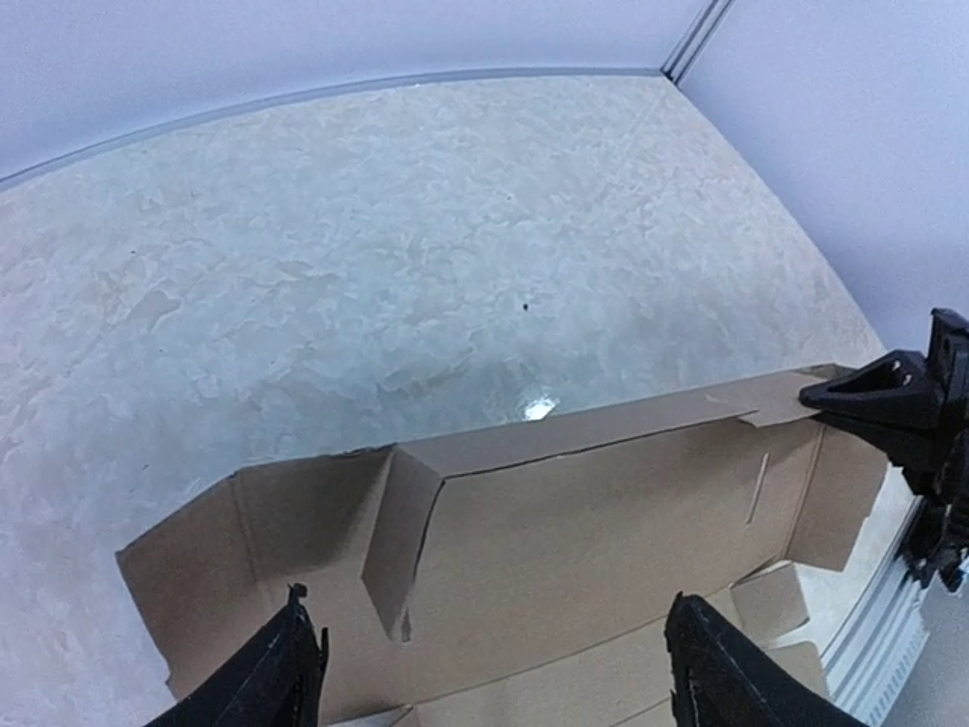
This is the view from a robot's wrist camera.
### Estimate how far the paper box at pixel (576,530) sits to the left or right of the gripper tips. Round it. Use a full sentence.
The TCP must translate sideways to align with the paper box at pixel (576,530), by 5 cm right.

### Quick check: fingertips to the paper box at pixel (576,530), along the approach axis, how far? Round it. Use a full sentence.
The forward distance from the fingertips along the gripper's pointing direction to the paper box at pixel (576,530) is 14 cm.

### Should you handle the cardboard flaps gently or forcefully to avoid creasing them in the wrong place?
Gently

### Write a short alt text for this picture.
A partly folded brown cardboard box on a pale mottled surface, with black gripper fingers reaching into view.

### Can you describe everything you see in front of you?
A plain brown cardboard box with some of its flaps folded and others loose lies on a pale, mottled surface. Two dark fingertips show at the bottom edge, and another black gripper is at the box's right end. Smooth, pale bluish panels border the surface at the back and on the right.

